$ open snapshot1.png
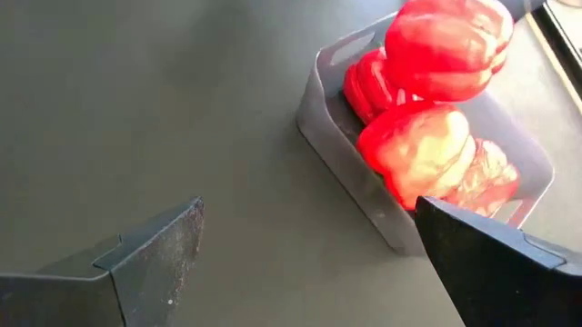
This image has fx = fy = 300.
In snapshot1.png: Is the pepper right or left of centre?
right

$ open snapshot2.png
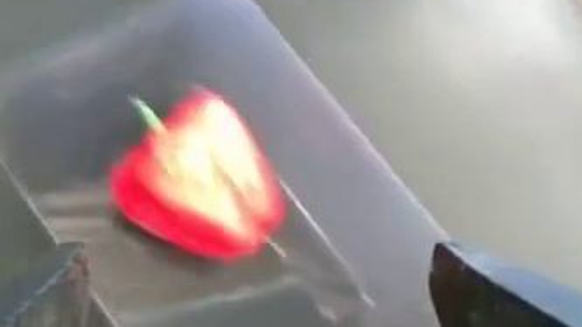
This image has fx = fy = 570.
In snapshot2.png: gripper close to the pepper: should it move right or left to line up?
left

